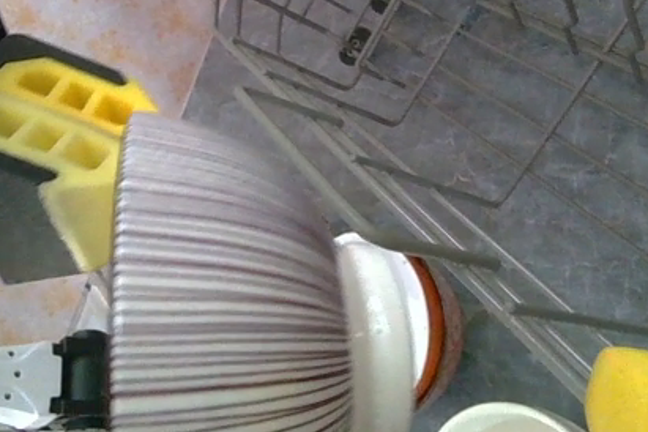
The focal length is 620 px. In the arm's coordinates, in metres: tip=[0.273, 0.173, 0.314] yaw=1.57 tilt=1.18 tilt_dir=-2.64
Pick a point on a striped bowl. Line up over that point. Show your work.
Striped bowl: at (224, 325)
Where the gripper would land: (280, 378)
Error right in the image: about -0.003 m
Error up in the image: about 0.007 m
Image right, in the arm's axes = (cos(yaw), sin(yaw)) = (cos(1.57), sin(1.57)) = (0.001, 1.000)
Image up, in the arm's axes = (-sin(yaw), cos(yaw)) = (-1.000, 0.001)
Move = error right * image right + error up * image up = -0.003 * (0.001, 1.000) + 0.007 * (-1.000, 0.001) = (-0.007, -0.003) m
Target = tip + move = (0.273, 0.173) + (-0.007, -0.003) = (0.266, 0.170) m
Distance to move = sqrt((-0.007)^2 + (-0.003)^2) = 0.008 m
Lined up already (within 0.02 m)? 0.008 < 0.02, so yes
